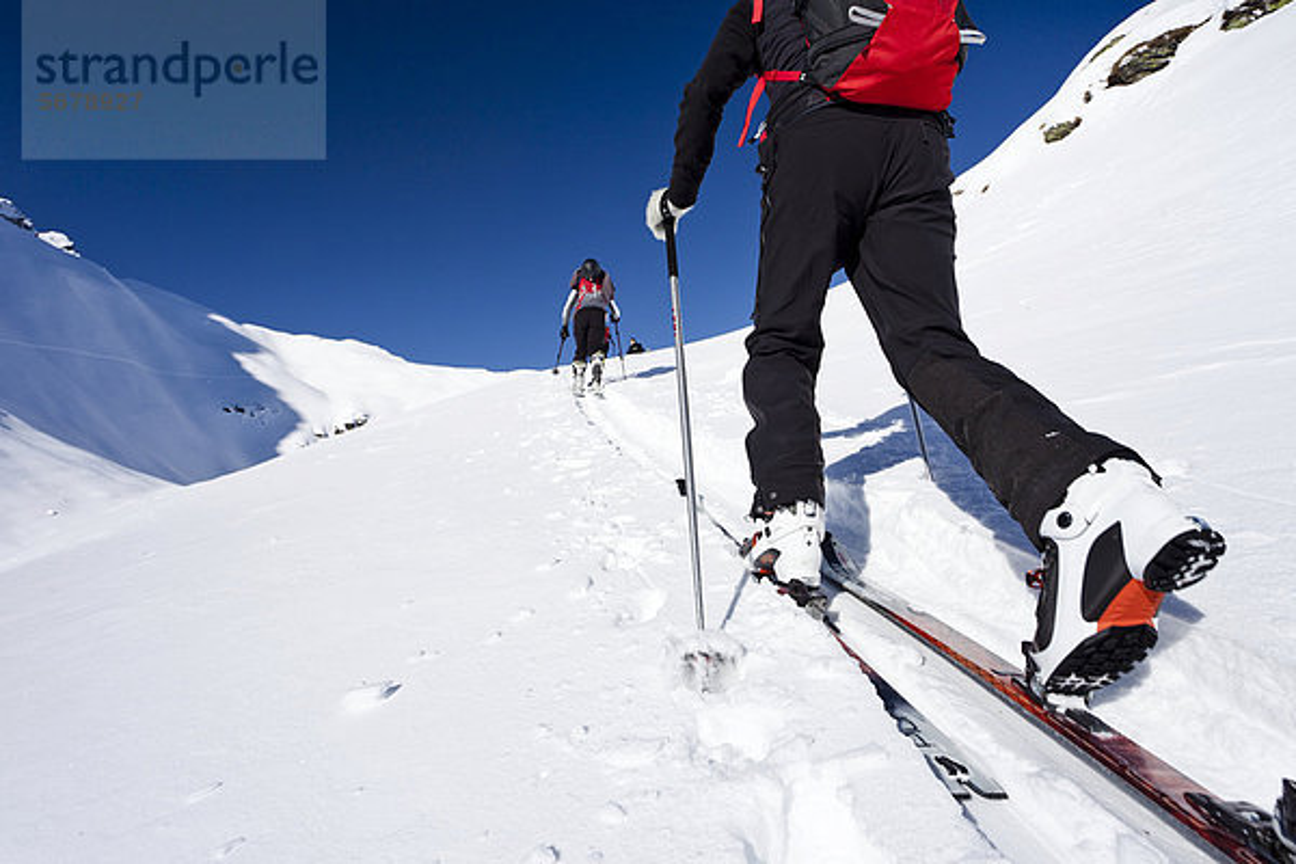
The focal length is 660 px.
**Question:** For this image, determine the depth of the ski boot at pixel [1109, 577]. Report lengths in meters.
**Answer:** 0.893 meters from the camera.

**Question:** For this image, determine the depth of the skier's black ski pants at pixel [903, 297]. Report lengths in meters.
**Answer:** 1.256 meters from the camera.

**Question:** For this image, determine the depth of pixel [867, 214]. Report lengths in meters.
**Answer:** 1.326 meters from the camera.

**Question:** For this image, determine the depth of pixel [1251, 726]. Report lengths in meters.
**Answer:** 0.952 meters from the camera.

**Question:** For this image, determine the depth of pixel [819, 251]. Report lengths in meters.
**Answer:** 1.313 meters from the camera.

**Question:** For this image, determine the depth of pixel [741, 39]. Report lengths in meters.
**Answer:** 1.435 meters from the camera.

